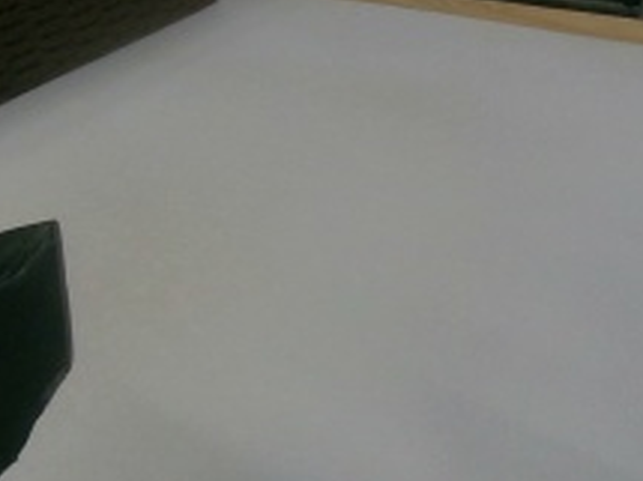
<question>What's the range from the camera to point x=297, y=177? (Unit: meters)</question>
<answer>0.320</answer>
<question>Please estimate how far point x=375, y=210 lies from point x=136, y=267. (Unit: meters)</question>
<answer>0.107</answer>
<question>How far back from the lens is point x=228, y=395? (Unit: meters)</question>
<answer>0.221</answer>
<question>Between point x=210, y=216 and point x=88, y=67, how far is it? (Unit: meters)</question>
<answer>0.214</answer>
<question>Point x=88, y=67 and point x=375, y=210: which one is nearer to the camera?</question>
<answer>point x=375, y=210</answer>
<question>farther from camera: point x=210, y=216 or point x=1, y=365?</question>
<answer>point x=210, y=216</answer>
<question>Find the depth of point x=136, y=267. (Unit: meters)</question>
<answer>0.276</answer>
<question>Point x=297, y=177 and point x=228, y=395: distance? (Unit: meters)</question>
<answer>0.131</answer>
